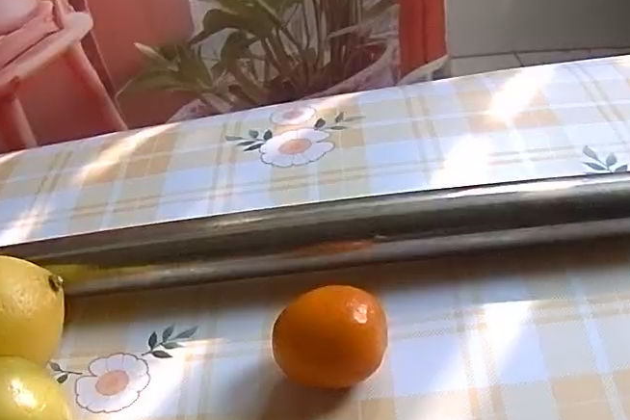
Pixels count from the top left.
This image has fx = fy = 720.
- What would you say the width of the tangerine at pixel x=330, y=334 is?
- ~0.039 metres
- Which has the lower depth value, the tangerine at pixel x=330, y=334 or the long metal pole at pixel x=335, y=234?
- The tangerine
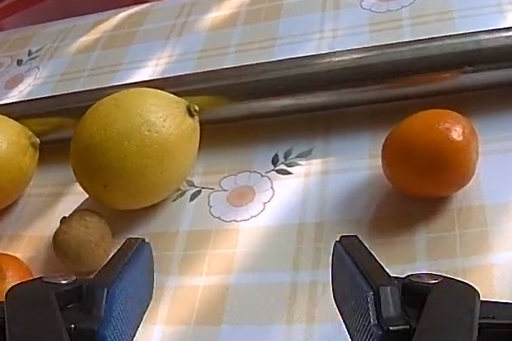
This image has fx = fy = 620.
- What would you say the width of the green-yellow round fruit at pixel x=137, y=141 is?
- ~0.058 metres
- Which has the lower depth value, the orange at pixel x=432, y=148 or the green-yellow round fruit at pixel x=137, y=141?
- The orange
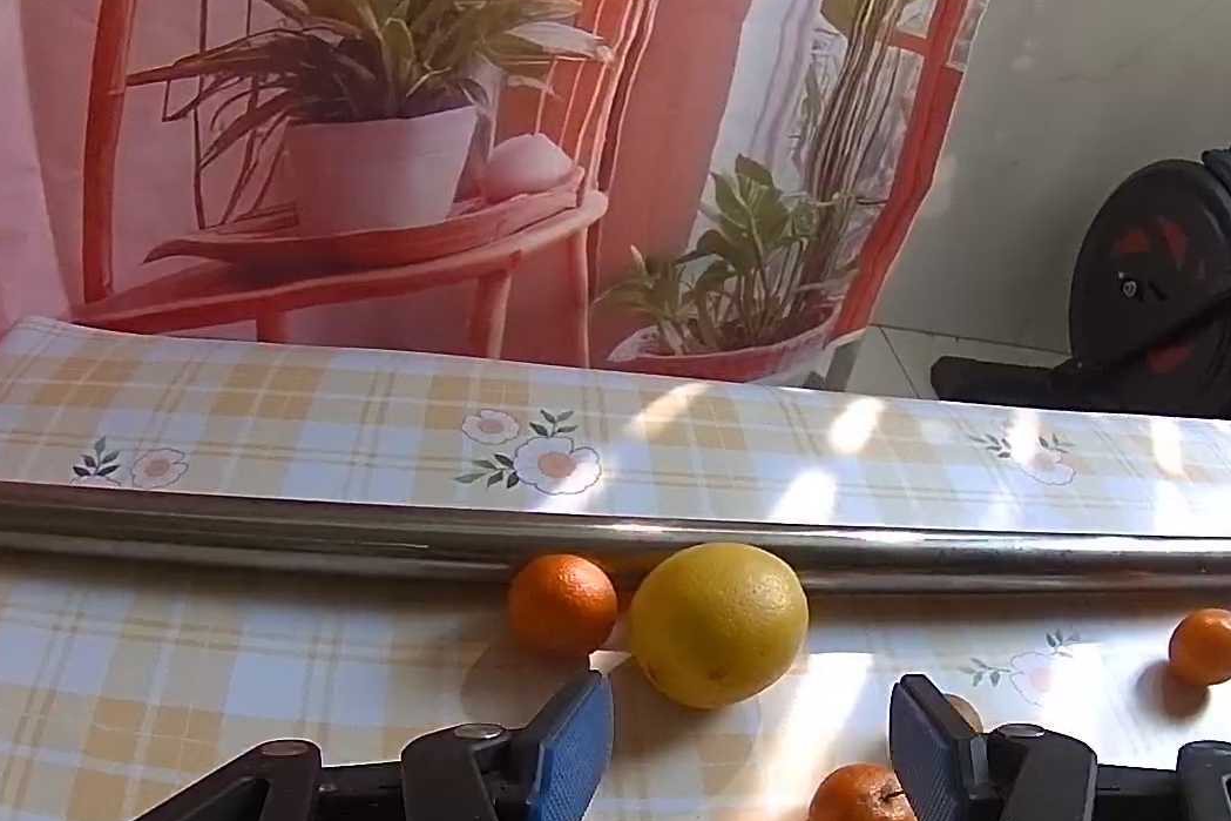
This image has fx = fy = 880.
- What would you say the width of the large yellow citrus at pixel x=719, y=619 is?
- ~0.059 metres
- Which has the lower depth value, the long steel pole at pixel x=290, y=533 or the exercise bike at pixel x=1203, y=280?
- The long steel pole
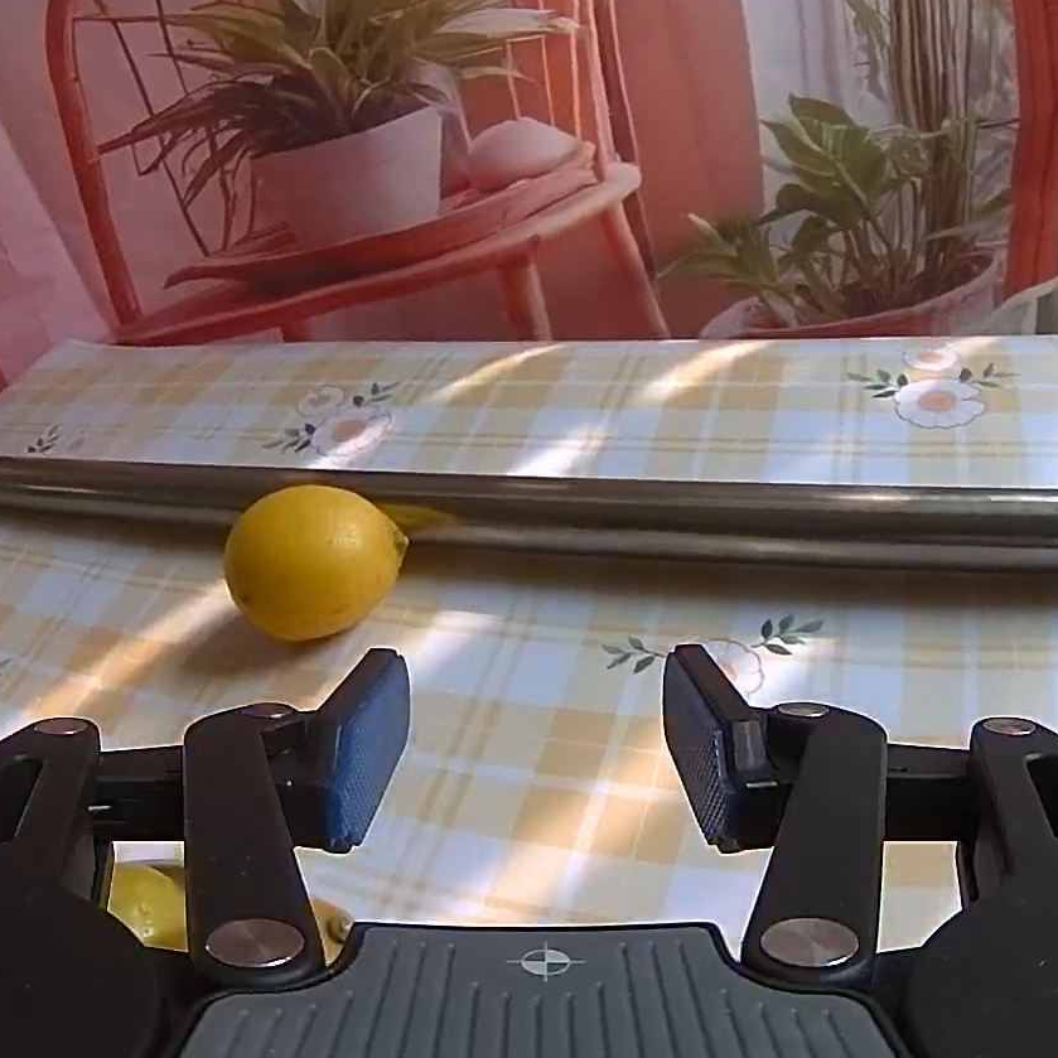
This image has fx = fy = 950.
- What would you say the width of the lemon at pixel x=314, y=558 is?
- ~0.058 metres
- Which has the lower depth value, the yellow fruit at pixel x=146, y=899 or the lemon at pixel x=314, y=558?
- The yellow fruit
